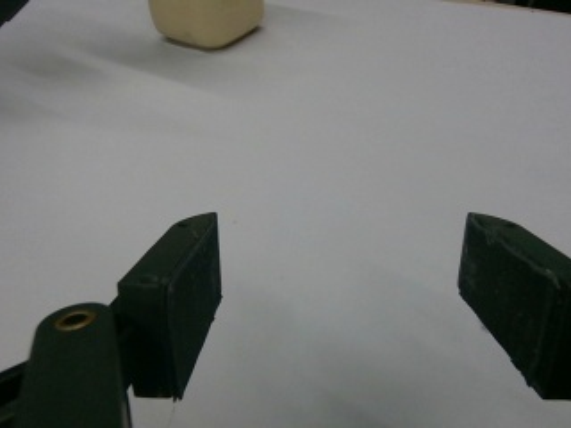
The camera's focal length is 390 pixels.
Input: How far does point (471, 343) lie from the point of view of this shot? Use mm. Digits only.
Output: 145
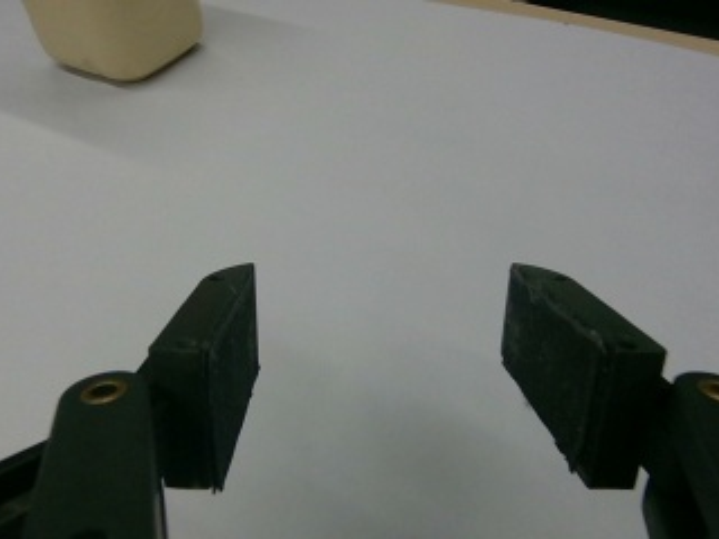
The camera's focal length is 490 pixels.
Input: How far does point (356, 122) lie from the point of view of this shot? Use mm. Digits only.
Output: 275
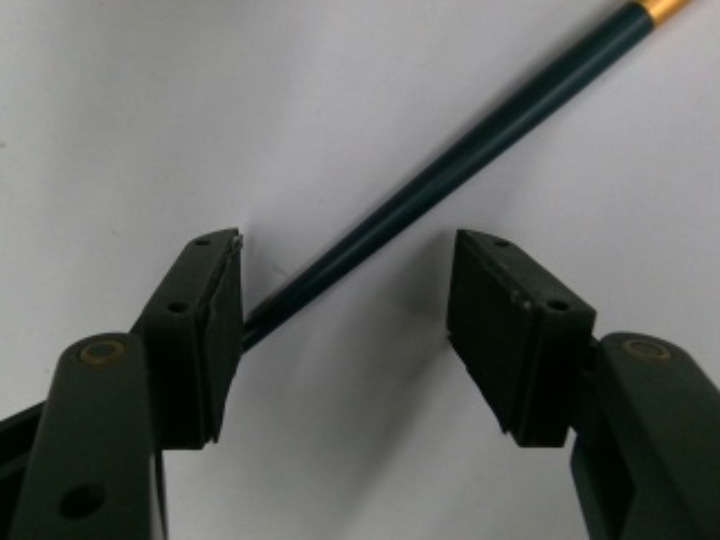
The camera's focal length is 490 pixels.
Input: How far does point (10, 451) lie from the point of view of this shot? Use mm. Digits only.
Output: 58
